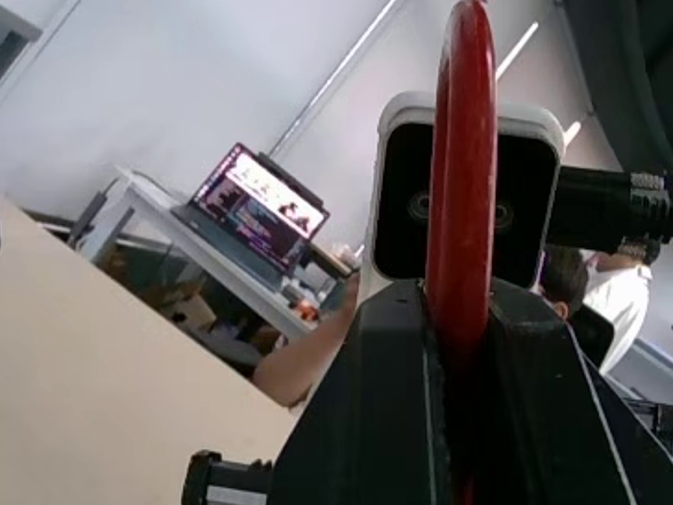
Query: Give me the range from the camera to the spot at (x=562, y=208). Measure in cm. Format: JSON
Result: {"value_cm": 17.6}
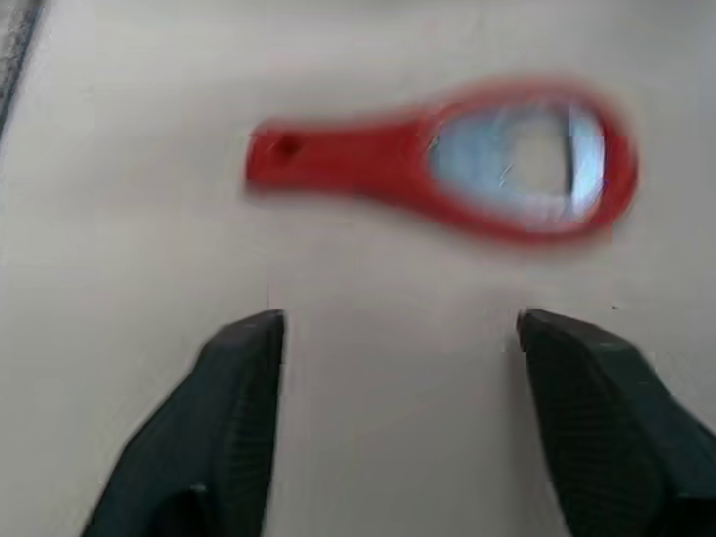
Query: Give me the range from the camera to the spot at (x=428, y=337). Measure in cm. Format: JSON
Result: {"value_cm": 10.8}
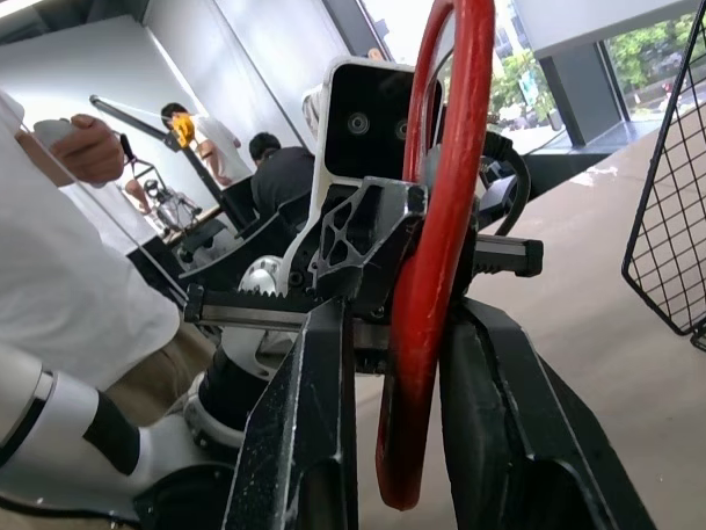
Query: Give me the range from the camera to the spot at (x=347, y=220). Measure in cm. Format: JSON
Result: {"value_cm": 10.0}
